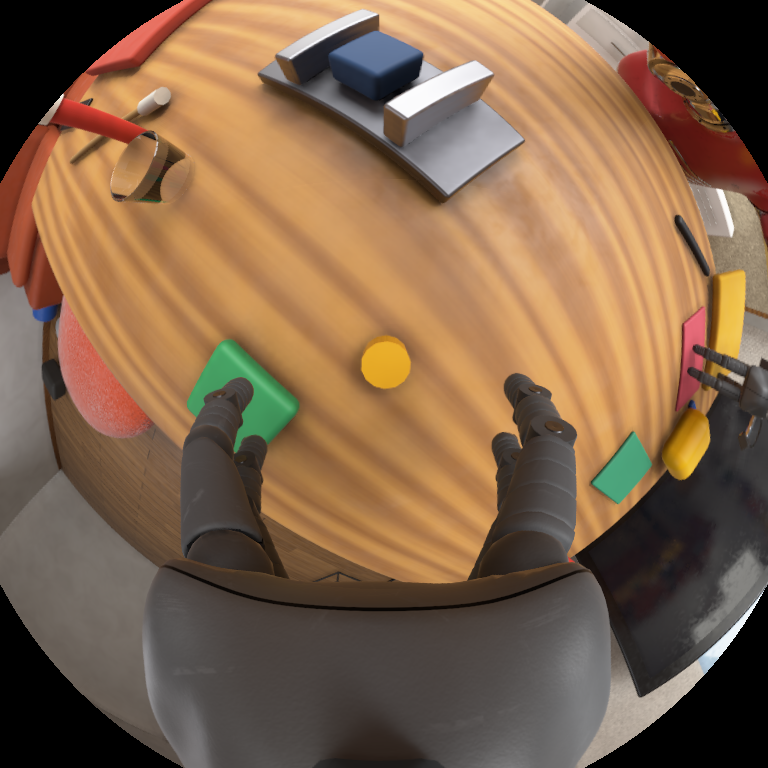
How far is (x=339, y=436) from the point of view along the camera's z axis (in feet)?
0.77

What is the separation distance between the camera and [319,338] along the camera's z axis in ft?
0.66

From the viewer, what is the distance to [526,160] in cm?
14.0

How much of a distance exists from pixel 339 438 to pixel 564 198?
30.8 centimetres

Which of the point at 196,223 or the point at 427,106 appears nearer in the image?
the point at 427,106

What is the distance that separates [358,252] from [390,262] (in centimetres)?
2.5

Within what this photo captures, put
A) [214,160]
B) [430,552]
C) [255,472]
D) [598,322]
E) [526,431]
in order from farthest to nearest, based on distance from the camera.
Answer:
1. [430,552]
2. [598,322]
3. [214,160]
4. [255,472]
5. [526,431]

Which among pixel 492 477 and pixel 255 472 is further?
pixel 492 477

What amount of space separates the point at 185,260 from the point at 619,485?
64.0cm

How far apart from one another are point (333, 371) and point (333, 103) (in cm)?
22.4

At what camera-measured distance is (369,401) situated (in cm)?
22.2

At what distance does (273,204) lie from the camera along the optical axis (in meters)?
0.16

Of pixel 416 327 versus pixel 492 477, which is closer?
pixel 416 327

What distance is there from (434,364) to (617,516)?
54.3 centimetres

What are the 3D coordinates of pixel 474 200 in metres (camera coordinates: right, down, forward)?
(0.070, -0.142, 0.159)

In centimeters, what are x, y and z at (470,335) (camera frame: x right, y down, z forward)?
(7.0, -3.9, 20.1)

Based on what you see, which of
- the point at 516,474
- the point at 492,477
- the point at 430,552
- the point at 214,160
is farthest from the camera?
the point at 430,552

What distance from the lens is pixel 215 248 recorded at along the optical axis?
168 millimetres

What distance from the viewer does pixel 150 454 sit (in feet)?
4.04

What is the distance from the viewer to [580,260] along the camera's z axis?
17.3 centimetres

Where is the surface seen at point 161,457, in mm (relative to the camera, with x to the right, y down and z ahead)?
(-1470, 486, 1234)

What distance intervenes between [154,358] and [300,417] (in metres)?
0.18

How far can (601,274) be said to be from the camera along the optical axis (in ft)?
0.58
